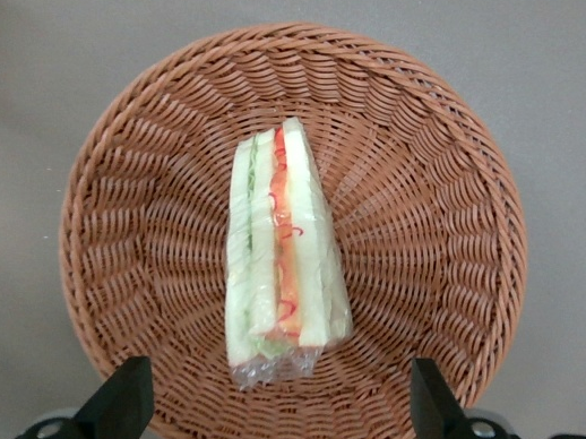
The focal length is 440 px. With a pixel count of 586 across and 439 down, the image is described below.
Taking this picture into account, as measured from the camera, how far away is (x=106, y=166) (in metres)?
0.286

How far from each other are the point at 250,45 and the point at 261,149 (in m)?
0.061

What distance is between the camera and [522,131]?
29.6cm

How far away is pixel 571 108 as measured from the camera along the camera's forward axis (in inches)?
11.41

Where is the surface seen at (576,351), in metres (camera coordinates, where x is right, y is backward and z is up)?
(0.212, -0.313, -0.099)

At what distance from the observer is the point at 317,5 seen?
0.301 meters

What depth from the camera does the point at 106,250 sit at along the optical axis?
0.308m

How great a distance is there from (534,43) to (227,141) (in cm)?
22.0

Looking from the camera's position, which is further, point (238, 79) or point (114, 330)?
point (114, 330)

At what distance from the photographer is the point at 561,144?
0.964 feet

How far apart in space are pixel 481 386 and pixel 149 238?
248mm

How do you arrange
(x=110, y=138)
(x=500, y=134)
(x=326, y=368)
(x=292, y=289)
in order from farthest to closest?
(x=326, y=368) > (x=500, y=134) > (x=110, y=138) > (x=292, y=289)

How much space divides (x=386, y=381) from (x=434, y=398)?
0.694ft

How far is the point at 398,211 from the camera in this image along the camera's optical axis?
300 mm

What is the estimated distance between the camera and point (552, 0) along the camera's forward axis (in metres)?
0.282

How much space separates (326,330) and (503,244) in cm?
12.3

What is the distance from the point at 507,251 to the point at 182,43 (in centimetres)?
25.7

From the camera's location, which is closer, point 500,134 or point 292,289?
point 292,289

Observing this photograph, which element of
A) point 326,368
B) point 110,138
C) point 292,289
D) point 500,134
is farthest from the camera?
point 326,368

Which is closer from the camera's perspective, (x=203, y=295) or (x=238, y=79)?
(x=238, y=79)

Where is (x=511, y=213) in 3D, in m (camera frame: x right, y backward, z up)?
(0.129, -0.250, 0.004)

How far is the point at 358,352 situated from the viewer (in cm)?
32.1

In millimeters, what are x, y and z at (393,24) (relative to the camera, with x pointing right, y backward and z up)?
(68, -296, 133)
